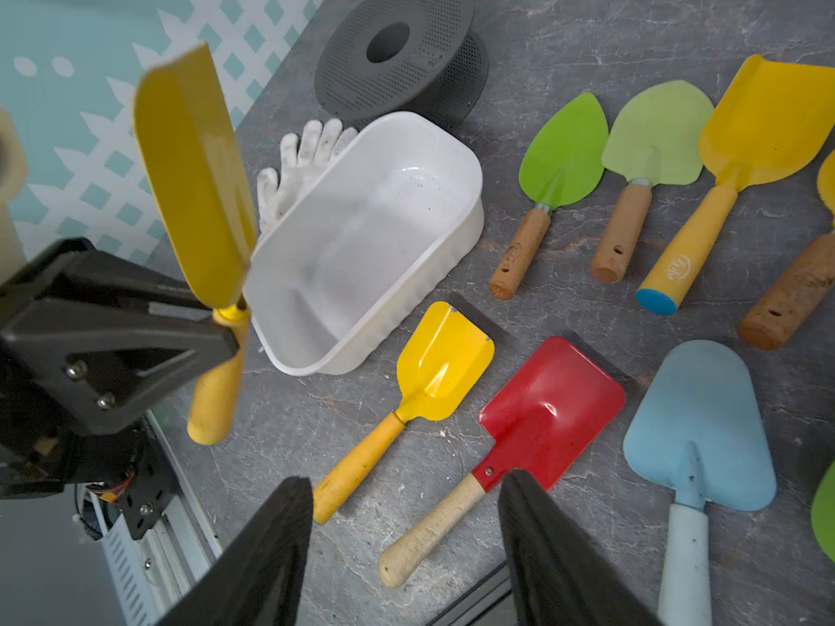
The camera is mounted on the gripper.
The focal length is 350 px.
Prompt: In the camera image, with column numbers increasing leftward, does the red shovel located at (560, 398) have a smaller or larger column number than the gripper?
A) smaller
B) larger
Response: A

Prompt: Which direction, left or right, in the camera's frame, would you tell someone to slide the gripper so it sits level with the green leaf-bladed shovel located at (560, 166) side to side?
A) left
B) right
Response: B

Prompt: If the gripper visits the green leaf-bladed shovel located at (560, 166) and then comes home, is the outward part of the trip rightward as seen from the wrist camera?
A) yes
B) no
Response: A

